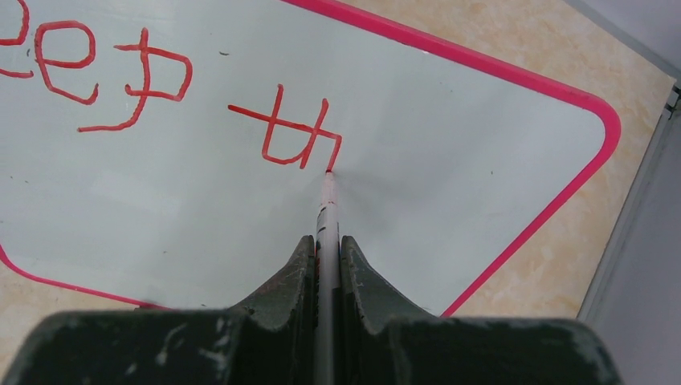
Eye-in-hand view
Check whether the marker located at [328, 200] lies at a greater depth than pixel [244, 337].
=> yep
What depth does the camera see pixel [307, 63] at (inches)? Tell me briefly.
=> Pixel [307, 63] appears at a camera distance of 5.9 in.
What's the camera's distance to pixel [454, 213] (inches)? Tell me briefly.
=> The depth of pixel [454, 213] is 7.8 in.
Where along the depth axis is pixel [594, 249], counting from the camera (inches)? Tell me briefly.
=> The distance between the lens and pixel [594, 249] is 16.1 in.
dist the marker located at [328, 200] to pixel [454, 213] (inches)? Use a full sentence.
=> The distance of the marker located at [328, 200] from pixel [454, 213] is about 3.1 in.
Please identify which of pixel [222, 38] and pixel [295, 279] is nearest the camera. Use a full sentence.
=> Comparing how far pixel [222, 38] and pixel [295, 279] are from the camera, the nearer is pixel [295, 279].
What's the distance to pixel [596, 239] from the camera position (inches)? Tell me briefly.
=> The picture puts pixel [596, 239] at a depth of 16.2 in.
Measure the straight-line distance from pixel [594, 249] to pixel [222, 38]. (Unit: inches) Tell me briefly.
=> Straight-line distance, pixel [594, 249] to pixel [222, 38]: 18.1 in.
